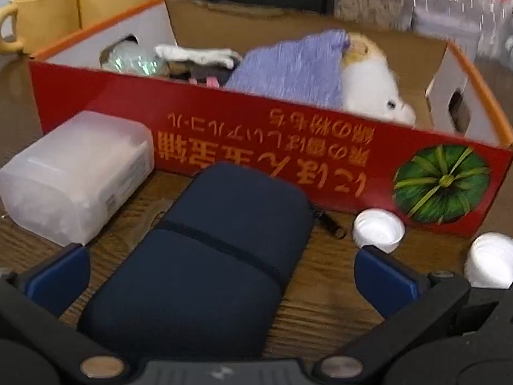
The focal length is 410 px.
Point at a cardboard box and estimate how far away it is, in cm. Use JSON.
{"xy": [440, 177], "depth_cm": 21.0}
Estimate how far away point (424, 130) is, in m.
0.200
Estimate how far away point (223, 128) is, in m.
0.241
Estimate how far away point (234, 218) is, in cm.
18.9
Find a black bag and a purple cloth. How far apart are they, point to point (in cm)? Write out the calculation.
Black bag: at (200, 288), depth ≈ 15.0 cm
Purple cloth: at (294, 71), depth ≈ 31.3 cm
Gap across the image ≈ 13.2 cm
Depth gap = 31.3 - 15.0 = 16.3 cm
Distance = √(gap across the image² + depth gap²) = √(13.2² + 16.3²) = 21.0 cm
